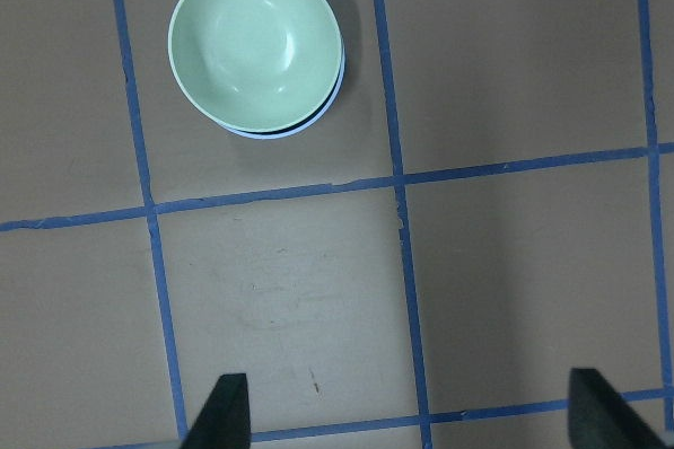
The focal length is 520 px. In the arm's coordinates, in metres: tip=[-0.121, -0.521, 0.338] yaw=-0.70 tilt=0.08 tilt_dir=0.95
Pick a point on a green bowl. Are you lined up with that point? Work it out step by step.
Green bowl: at (254, 41)
Spot straight below the gripper: (382, 240)
Offset right in the picture ≈ -0.113 m
Offset up in the picture ≈ 0.189 m
Picture right, in the arm's axes = (cos(yaw), sin(yaw)) = (cos(-0.70), sin(-0.70)) = (0.765, -0.644)
Picture up, in the arm's axes = (-sin(yaw), cos(yaw)) = (0.644, 0.765)
Move = offset right * picture right + offset up * picture up = -0.113 * (0.765, -0.644) + 0.189 * (0.644, 0.765) = (0.035, 0.217) m
New position = tip + move = (-0.121, -0.521) + (0.035, 0.217) = (-0.086, -0.304) m
Distance to move = sqrt(0.035^2 + 0.217^2) = 0.220 m
Lined up (within 0.02 m)? 0.220 >= 0.02, so no
